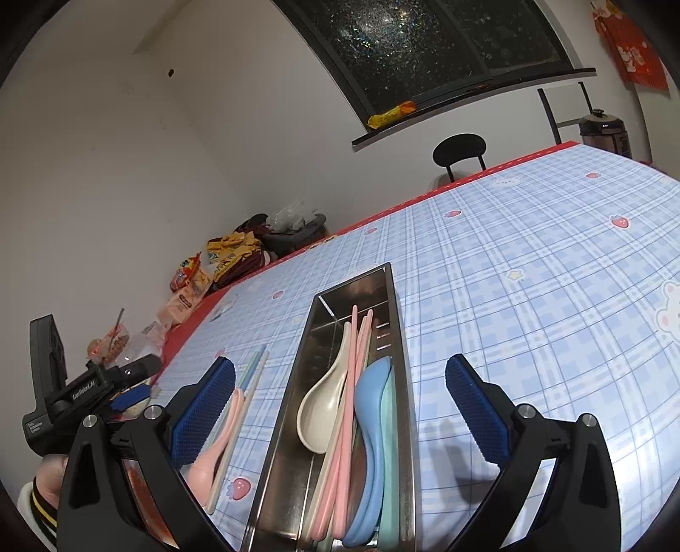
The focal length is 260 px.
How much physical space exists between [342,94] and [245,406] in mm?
1303

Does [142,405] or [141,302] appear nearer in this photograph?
[142,405]

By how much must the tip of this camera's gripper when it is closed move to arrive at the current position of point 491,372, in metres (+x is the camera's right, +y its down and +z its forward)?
(0.105, 0.025, 0.022)

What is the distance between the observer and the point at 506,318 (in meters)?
0.179

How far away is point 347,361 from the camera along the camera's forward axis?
8.54 inches

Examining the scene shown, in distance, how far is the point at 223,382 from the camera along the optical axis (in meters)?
0.094

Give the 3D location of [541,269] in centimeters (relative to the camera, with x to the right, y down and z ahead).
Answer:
(19.0, -1.2, 19.0)

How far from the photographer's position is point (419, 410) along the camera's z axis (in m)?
0.161

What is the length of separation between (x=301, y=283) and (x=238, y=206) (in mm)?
1167

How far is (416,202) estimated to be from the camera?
0.530 meters

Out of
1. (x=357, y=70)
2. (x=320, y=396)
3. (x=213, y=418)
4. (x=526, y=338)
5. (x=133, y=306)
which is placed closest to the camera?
(x=213, y=418)

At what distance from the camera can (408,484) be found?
0.288ft

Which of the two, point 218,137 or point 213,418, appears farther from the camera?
point 218,137

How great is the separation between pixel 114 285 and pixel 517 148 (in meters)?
1.841

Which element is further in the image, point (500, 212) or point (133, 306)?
point (133, 306)

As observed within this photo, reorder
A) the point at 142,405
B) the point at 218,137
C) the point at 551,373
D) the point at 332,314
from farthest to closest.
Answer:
the point at 218,137 → the point at 142,405 → the point at 332,314 → the point at 551,373

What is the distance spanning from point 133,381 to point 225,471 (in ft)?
0.394

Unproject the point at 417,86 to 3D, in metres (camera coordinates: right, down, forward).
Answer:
(0.402, -0.989, 0.999)

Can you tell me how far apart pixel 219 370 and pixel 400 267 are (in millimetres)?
286

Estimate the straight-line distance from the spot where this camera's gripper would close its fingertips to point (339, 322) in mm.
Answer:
176

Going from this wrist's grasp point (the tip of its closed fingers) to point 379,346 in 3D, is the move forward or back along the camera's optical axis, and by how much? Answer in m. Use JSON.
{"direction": "forward", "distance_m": 0.109}

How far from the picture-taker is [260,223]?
50.85 inches

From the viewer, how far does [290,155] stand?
1.244 m

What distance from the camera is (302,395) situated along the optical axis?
7.49 inches

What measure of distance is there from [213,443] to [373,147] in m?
1.274

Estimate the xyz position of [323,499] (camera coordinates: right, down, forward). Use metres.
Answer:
(-0.009, 0.127, 0.115)

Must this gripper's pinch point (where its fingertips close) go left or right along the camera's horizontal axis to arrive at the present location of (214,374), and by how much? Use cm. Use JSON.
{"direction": "left", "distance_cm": 4.9}
